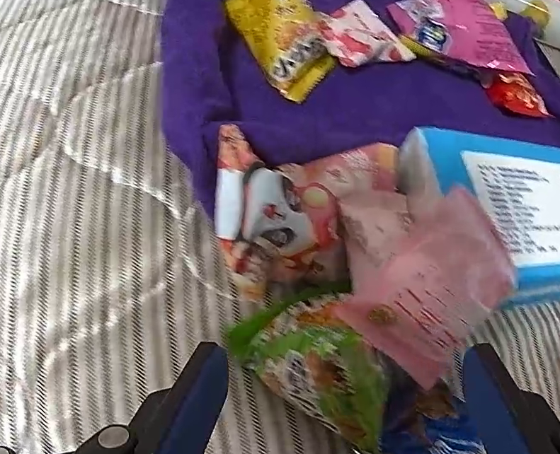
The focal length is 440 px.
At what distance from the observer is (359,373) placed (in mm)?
142

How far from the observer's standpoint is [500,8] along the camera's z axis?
0.310 metres

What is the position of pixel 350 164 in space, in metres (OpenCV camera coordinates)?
(0.032, -0.029, 0.198)

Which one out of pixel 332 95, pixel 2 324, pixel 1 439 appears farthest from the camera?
pixel 332 95

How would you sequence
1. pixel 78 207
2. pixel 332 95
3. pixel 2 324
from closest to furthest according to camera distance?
pixel 2 324 < pixel 78 207 < pixel 332 95

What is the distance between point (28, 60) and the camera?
9.60 inches

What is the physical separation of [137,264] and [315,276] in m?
0.085

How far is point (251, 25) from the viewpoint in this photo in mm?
258

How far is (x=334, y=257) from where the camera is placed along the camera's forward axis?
0.189 metres

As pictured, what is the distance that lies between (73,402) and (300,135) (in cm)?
16.5

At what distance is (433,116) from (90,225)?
0.235 m

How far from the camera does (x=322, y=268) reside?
0.631 ft

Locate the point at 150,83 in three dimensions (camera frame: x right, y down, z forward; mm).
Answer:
(-83, -89, 255)

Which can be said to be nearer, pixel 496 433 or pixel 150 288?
pixel 496 433

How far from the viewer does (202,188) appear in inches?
7.98

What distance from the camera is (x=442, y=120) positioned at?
29.0cm

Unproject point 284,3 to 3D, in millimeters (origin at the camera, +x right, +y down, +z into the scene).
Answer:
(-1, -134, 237)

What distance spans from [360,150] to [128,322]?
13.5cm

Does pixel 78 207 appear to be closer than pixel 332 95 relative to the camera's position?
Yes

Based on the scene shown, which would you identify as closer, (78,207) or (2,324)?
(2,324)

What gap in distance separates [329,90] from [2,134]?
209 millimetres

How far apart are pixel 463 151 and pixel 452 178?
2.2 cm

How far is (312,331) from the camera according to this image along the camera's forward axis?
0.514 ft
